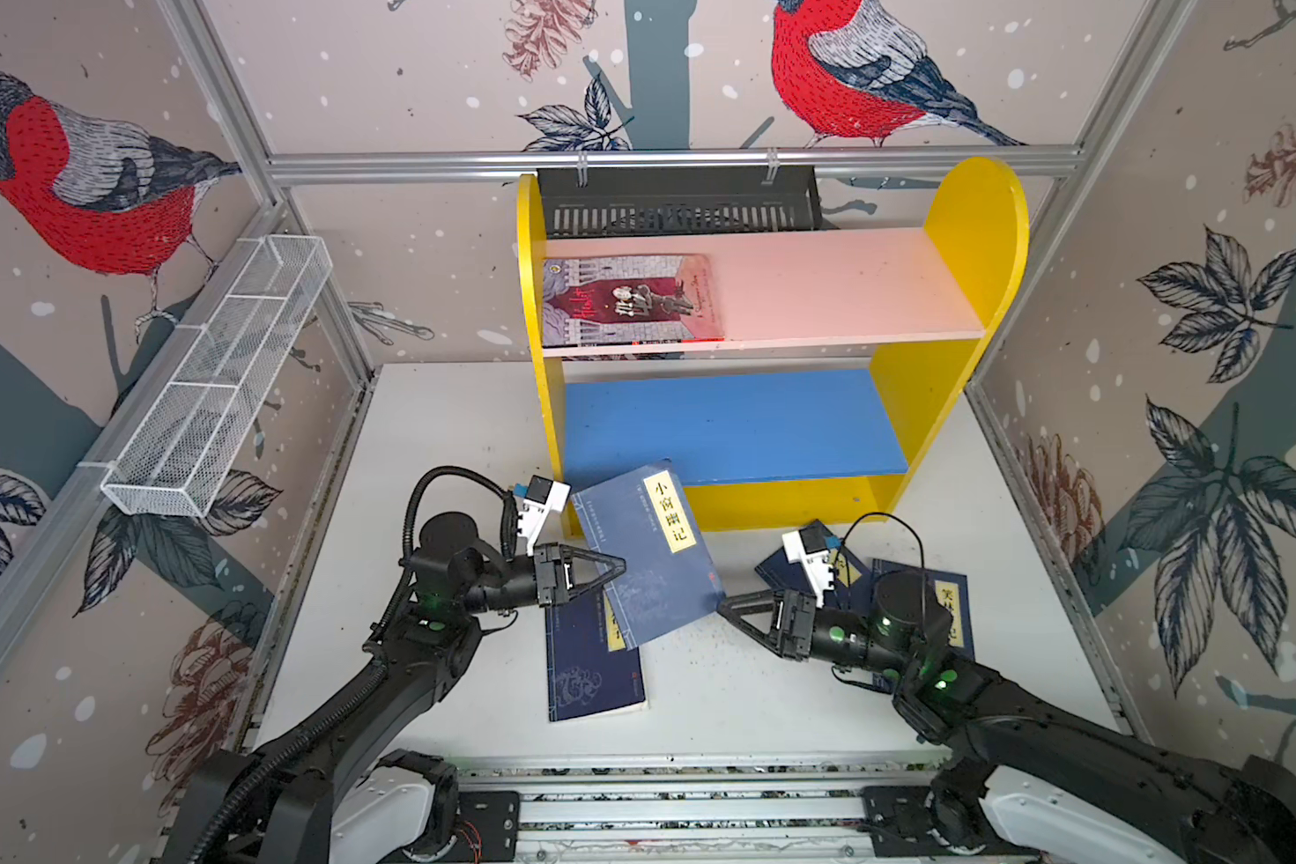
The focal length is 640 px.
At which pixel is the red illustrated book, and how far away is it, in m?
(588, 301), 0.717 m
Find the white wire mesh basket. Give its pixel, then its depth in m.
(245, 326), 0.854 m
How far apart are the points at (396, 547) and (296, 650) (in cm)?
18.7
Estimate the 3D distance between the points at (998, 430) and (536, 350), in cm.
93.2
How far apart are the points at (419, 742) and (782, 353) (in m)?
0.898
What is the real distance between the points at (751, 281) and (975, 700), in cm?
48.9
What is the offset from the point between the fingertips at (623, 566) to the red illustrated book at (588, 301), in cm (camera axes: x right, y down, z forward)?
-3.9, -30.1, -1.6
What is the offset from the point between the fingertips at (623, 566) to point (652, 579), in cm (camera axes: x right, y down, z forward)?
3.3, 1.4, -0.2
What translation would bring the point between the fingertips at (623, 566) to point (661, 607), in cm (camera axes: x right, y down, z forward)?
4.3, 4.3, -1.1
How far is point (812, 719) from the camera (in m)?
0.828
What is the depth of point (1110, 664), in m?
0.915
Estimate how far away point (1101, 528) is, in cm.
92.8
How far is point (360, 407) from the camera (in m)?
1.226
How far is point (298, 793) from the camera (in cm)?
41.9
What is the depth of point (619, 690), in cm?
83.3
